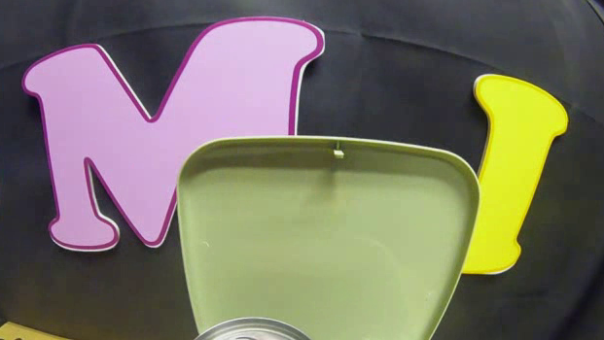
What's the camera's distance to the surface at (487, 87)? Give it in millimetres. Approx. 303mm.
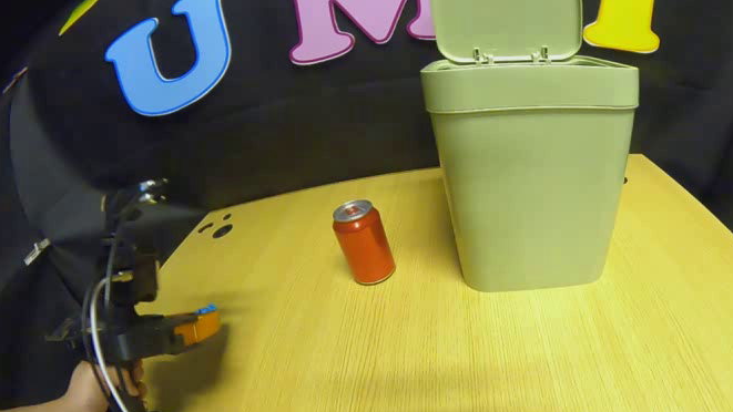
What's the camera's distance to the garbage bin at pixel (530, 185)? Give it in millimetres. Approx. 320mm.
